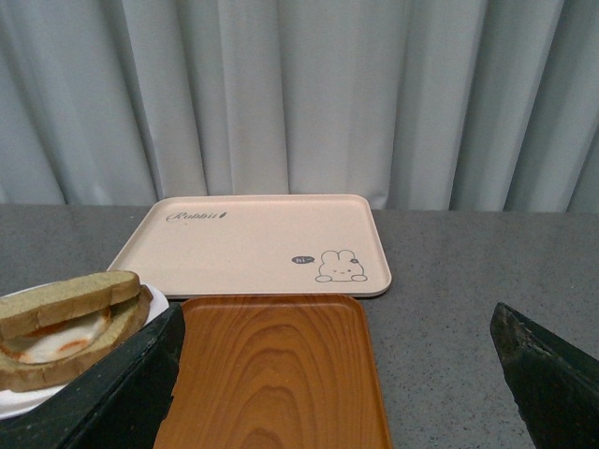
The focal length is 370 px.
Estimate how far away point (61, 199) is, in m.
0.692
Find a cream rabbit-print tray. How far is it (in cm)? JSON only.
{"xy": [255, 243], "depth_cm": 56.3}
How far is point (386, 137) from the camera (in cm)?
60.0
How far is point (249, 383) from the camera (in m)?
0.355
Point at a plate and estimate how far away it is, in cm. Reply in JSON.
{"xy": [15, 404], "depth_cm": 27.6}
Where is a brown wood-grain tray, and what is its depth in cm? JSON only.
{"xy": [277, 369], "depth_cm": 36.7}
